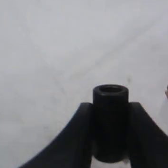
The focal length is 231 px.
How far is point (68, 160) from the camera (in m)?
0.069
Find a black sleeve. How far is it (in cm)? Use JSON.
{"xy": [110, 117], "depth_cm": 10.7}
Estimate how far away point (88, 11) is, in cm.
46.0
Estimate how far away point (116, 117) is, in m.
0.107
